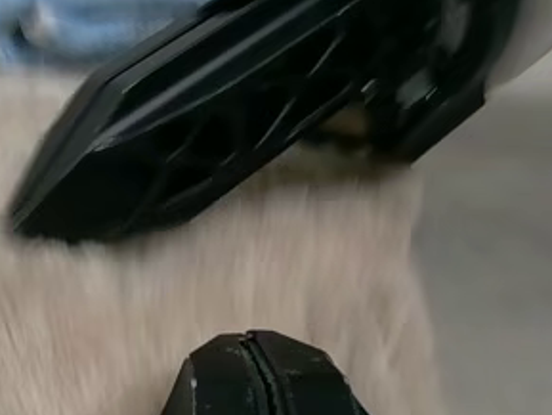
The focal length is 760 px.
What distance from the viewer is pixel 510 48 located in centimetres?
14.9

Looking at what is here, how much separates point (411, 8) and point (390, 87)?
14 mm

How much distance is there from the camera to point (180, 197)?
4.90 inches

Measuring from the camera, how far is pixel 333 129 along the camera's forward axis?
0.492 ft

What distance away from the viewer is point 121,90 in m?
0.118

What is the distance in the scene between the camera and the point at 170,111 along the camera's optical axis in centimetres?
11.8

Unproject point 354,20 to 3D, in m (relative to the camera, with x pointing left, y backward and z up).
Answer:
(-0.013, -0.138, 0.032)

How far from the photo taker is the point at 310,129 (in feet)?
0.458

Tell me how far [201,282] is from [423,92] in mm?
57

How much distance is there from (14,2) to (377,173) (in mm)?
227

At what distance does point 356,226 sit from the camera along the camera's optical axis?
0.499 feet

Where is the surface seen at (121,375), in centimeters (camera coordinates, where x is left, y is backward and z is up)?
(2.1, -10.3, -2.4)

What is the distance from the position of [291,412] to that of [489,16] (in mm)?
97

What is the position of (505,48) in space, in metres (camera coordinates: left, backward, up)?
(-0.041, -0.149, 0.028)

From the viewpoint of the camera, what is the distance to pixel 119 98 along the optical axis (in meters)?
0.117

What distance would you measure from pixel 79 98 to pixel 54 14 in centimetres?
22.4

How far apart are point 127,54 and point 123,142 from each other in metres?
0.022

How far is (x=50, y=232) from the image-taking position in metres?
0.116
